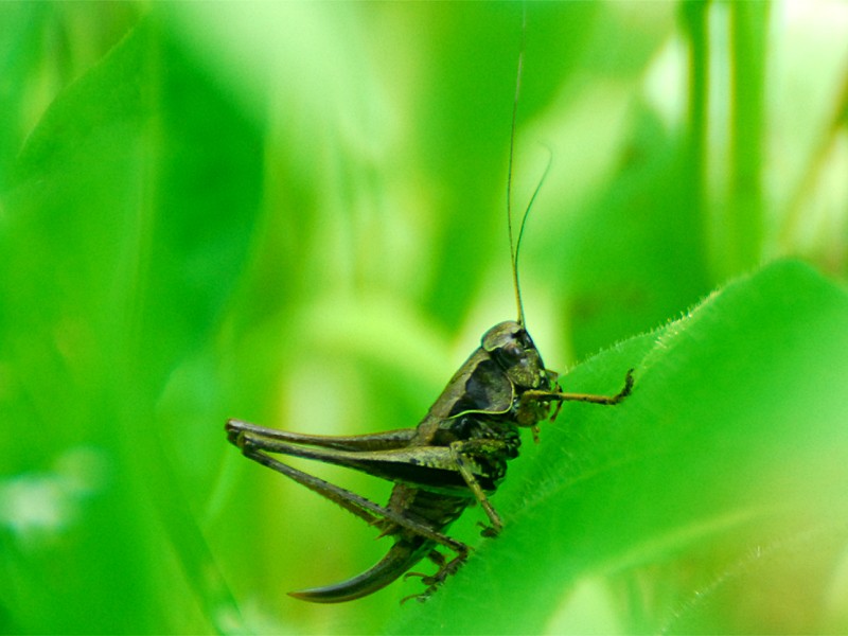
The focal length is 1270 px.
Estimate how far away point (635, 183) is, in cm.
11.3
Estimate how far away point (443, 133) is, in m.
0.114
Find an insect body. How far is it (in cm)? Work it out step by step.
Position in the image: (434, 453)
Edge pixels: (289, 593), (540, 359)
Size in the image = √((540 - 289)² + (593 - 359)²) = 343 px
Real size ≈ 2.5 cm
Depth = focal length × real size / size in the image = 1270 × 2.5 / 343 = 9.3 cm
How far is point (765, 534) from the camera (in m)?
0.071
